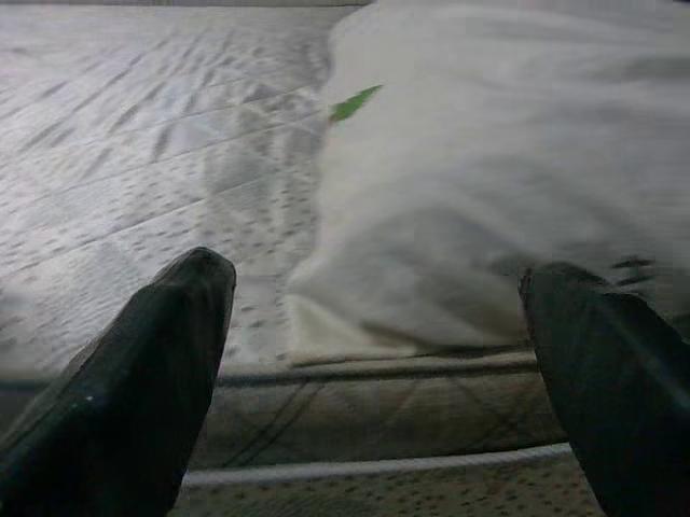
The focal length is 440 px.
Is the surface at (566, 254) nearer to the camera than the surface at (281, 103), or the other way round?

The surface at (566, 254).

Camera distance of the surface at (249, 400), in centimetres? No need to be exact.

27 cm.

Find the depth of the surface at (133, 321). In centimetres, please. No need to be exact.

7 cm.

How much is the distance from the surface at (621, 177) to the surface at (629, 40), in centimetres? No need to be exact.

10 cm.

Depth reading at the surface at (381, 205), in centimetres? No need to be exact.

25 cm.

Compute the norm of the vector from the surface at (249, 400) to the surface at (566, 254). In centimetres, please. No need to be exact.

20 cm.

Find the distance between the surface at (621, 177) and the camera. In centimetres, please. No need to be exact.

22 cm.

